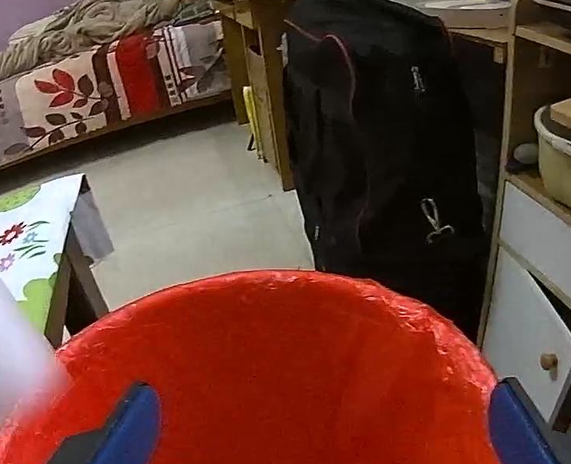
Q1. Is point 316,451 less than 20 centimeters from the camera?
A1. No.

Q2. Checking: how far is point 70,47 from my camera right now? Use a full sentence.
A2. The distance between the camera and point 70,47 comes out to 254.4 centimeters.

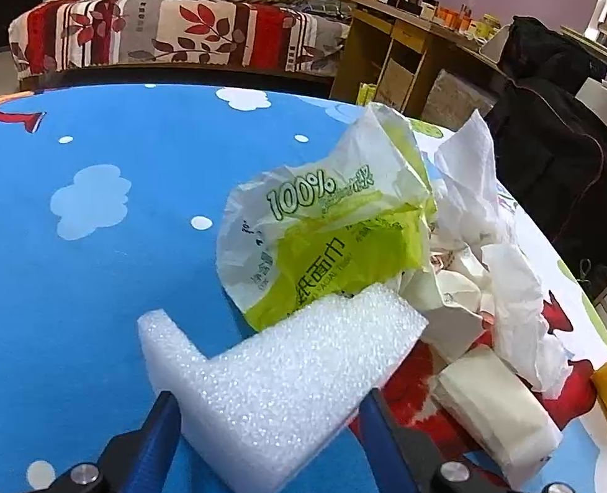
Q3. Is point 256,408 less than 22 centimeters from the camera?
A3. Yes.

Q4. Checking: how far is point 594,360 from my camera right now? Use a full sentence.
A4. The distance between the camera and point 594,360 comes out to 22.7 centimeters.

